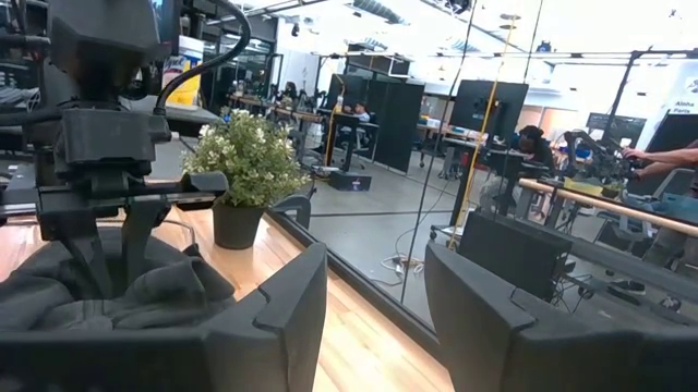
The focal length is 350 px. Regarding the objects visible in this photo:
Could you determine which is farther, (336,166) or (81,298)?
(336,166)

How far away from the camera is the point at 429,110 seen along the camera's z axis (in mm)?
4771

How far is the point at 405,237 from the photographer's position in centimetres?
331.6

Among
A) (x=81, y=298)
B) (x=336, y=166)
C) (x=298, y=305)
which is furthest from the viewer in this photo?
(x=336, y=166)

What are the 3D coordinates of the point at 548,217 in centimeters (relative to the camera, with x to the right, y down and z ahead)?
(147.1, 14.3, 254.9)

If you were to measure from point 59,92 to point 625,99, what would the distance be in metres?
5.57

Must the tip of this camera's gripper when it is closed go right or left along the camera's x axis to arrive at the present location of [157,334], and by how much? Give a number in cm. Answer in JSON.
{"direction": "left", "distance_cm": 2.9}

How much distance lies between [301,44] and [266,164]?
16.684 ft

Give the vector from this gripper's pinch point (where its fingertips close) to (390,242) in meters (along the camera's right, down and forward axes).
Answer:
(0.395, 0.382, 3.050)

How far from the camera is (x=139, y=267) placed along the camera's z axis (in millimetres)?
282

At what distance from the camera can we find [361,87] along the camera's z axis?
468.5 centimetres

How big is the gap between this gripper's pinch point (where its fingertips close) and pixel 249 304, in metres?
0.05

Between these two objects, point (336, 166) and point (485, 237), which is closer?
point (485, 237)

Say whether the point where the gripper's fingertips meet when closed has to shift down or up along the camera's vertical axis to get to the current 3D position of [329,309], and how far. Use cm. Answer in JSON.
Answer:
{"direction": "down", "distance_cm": 13.0}

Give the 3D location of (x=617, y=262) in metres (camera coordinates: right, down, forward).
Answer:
(1.708, 0.411, 2.191)

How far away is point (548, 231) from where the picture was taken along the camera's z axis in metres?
2.37

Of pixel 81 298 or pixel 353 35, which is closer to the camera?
pixel 81 298

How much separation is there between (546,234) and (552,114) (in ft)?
10.01

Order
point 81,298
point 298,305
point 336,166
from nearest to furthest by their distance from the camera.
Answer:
point 298,305, point 81,298, point 336,166

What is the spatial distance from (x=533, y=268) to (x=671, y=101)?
343.2 cm

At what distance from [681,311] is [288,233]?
3299mm

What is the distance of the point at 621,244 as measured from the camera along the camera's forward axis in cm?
246.4

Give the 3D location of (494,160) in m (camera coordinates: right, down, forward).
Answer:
(1.107, -0.274, 2.615)

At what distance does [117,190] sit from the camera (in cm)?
24.5

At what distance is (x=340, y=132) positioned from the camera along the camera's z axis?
4.45m

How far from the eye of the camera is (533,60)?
4.60 metres

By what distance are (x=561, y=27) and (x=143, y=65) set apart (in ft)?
17.86
